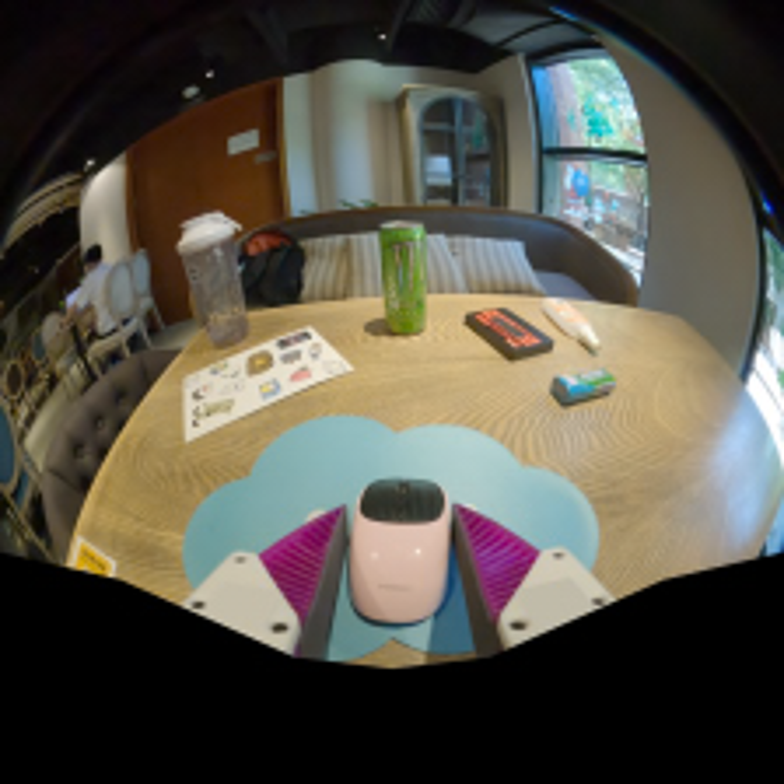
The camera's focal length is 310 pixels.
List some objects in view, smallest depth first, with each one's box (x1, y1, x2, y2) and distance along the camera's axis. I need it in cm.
1. blue cloud-shaped placemat: [182, 416, 598, 662], 24.7 cm
2. blue green small pack: [550, 371, 616, 406], 28.2 cm
3. clear plastic shaker bottle: [178, 214, 248, 346], 33.9 cm
4. green drink can: [378, 220, 427, 336], 34.3 cm
5. white sticker sheet: [182, 326, 354, 441], 35.2 cm
6. black and red box: [466, 308, 553, 360], 38.1 cm
7. striped cushion: [346, 231, 469, 298], 109.1 cm
8. striped cushion: [448, 234, 546, 294], 109.3 cm
9. black backpack: [238, 231, 304, 308], 110.8 cm
10. brown sofa: [238, 206, 637, 304], 120.5 cm
11. striped cushion: [301, 234, 350, 301], 121.2 cm

